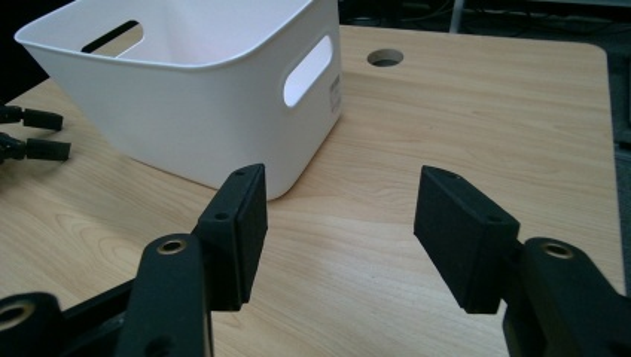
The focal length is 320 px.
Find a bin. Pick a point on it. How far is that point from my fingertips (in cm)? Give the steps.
Where the fingertips would meet: pixel (340, 203), depth ≈ 11.2 cm
Bin: pixel (201, 95), depth ≈ 21.0 cm
Forward = object depth - fingertip depth = 21.0 - 11.2 = 9.8 cm
Right of the fingertips ≈ -8.2 cm
Down from the fingertips ≈ -6.3 cm
Straight-line distance = sqrt(forward^2 + right^2 + down^2) = sqrt(9.8^2 + (-8.2)^2 + (-6.3)^2) = 14.2 cm
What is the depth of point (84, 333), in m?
0.063
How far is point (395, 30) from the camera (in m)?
0.496
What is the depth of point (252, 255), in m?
0.086
